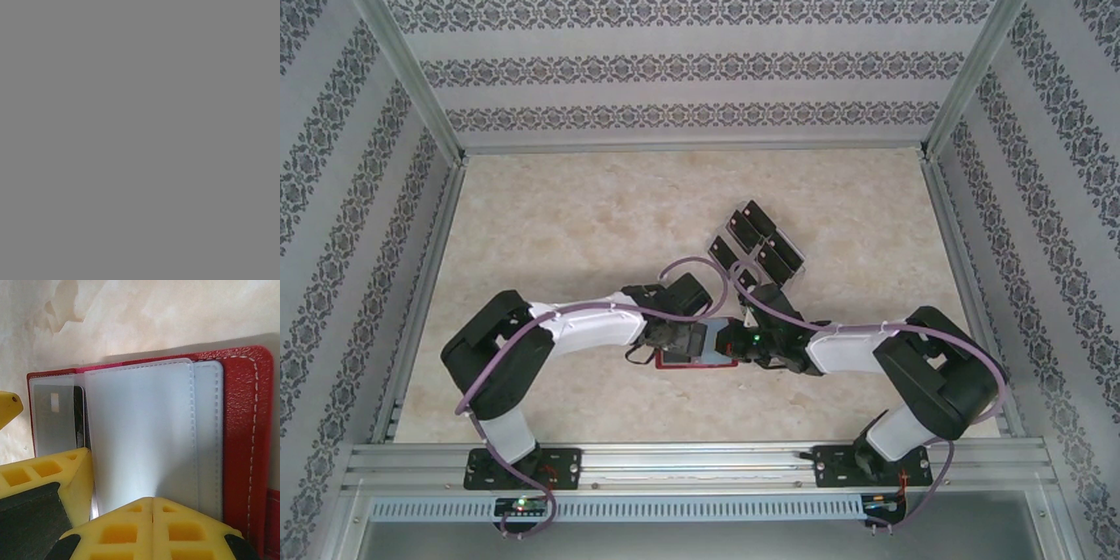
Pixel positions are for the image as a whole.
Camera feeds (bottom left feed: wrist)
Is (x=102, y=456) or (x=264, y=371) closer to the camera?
(x=264, y=371)

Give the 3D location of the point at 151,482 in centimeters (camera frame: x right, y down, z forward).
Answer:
(0.5, 2.6, 9.4)

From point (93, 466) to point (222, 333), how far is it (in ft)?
0.283

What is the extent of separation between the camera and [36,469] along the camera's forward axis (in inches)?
3.67

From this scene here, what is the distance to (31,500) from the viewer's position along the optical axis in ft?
0.244

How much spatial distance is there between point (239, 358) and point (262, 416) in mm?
18

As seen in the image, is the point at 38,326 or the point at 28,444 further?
the point at 28,444

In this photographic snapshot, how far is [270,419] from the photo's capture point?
0.204 ft

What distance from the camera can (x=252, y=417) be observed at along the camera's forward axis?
0.065m

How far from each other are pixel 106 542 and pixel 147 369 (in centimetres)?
6.1

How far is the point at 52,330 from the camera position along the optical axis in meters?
0.148

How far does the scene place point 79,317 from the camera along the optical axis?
12.5 cm

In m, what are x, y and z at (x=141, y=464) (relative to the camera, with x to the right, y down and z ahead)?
(0.001, 0.019, 0.096)

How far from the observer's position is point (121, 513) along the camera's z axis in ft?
0.252

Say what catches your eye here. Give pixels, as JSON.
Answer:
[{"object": "clear sleeve pages", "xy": [141, 431]}]

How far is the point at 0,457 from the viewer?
26.9 centimetres

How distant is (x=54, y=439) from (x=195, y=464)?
3.84 inches
